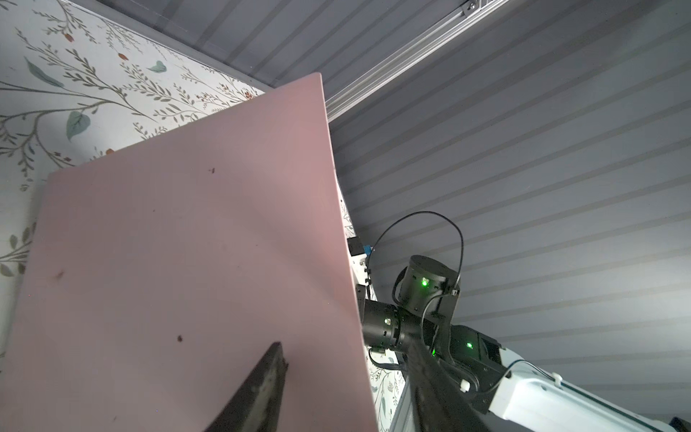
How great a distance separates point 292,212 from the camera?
0.113m

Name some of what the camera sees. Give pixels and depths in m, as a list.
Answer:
- folder (179,243): 0.123 m

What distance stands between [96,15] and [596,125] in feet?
2.636

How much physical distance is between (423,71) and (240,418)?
703 mm

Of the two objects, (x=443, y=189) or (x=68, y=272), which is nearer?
(x=68, y=272)

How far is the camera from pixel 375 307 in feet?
1.069

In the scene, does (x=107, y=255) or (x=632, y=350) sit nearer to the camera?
(x=107, y=255)

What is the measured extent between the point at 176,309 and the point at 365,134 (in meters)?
0.650

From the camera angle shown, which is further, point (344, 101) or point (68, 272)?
point (344, 101)

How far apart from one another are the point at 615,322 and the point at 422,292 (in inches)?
19.02

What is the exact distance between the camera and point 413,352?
88mm

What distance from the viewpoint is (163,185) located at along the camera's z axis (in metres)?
0.141

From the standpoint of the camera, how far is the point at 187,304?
109 millimetres

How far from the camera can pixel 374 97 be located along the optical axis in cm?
67.0

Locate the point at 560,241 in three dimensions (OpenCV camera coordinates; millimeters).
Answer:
(449, 49, 506)

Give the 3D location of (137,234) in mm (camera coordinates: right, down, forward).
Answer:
(-115, 9, 133)

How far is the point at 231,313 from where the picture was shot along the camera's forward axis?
0.103 metres

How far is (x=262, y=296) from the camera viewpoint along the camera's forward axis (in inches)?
4.02
